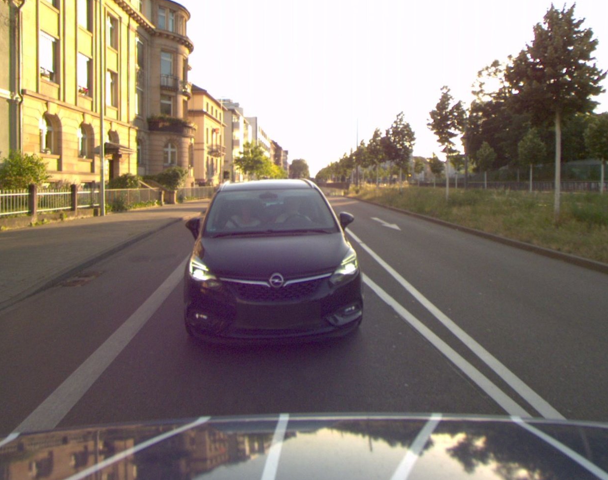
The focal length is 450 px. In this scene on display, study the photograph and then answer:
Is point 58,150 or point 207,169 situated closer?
point 58,150

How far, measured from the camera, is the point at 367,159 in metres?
41.8

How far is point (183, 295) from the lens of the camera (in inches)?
161

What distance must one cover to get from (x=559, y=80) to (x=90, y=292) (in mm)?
12116

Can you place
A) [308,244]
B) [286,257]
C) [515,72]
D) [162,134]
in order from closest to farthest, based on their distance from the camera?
1. [286,257]
2. [308,244]
3. [515,72]
4. [162,134]

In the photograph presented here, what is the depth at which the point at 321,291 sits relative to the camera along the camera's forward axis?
13.3ft

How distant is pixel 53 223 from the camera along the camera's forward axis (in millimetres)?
15232

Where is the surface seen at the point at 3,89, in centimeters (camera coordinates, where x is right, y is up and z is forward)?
(-1239, 621, 1744)

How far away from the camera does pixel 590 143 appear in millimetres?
32170

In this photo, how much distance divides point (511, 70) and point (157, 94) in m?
29.0

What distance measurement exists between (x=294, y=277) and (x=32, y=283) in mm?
5705

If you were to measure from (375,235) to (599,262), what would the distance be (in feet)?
20.5

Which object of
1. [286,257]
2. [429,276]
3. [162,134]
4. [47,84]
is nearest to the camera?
[286,257]

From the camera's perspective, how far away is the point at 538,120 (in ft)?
42.4

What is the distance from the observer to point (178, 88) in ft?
117

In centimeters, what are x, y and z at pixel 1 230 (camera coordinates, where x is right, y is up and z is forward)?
(-870, 29, 1263)

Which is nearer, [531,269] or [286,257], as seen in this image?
[286,257]

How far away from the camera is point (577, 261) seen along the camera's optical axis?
8360mm

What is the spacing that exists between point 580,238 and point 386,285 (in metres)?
6.66

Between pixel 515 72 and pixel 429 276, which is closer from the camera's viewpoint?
pixel 429 276

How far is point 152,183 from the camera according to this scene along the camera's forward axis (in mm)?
29582

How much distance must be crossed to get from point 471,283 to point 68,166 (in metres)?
21.9

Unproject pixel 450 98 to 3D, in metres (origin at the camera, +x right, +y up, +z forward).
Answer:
(7.12, 6.94, 21.59)
